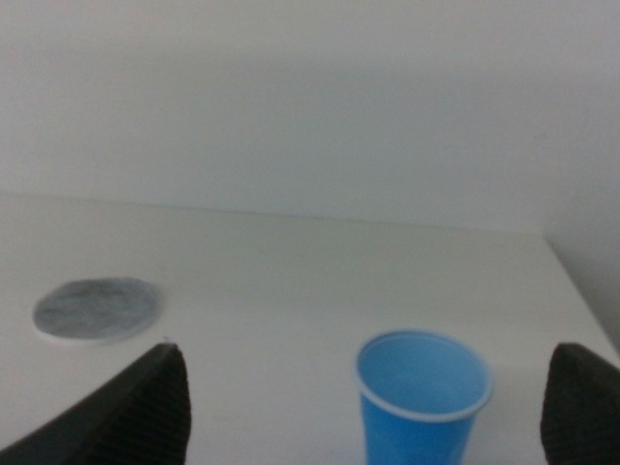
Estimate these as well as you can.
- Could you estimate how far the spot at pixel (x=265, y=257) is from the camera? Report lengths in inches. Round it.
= 22
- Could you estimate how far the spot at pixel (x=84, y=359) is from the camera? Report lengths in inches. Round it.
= 16
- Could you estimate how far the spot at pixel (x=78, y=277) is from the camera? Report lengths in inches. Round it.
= 21
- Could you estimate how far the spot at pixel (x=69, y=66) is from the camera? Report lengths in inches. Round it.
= 24
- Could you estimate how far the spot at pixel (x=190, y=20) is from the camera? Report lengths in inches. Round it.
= 22
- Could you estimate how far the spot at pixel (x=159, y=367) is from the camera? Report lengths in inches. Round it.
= 4
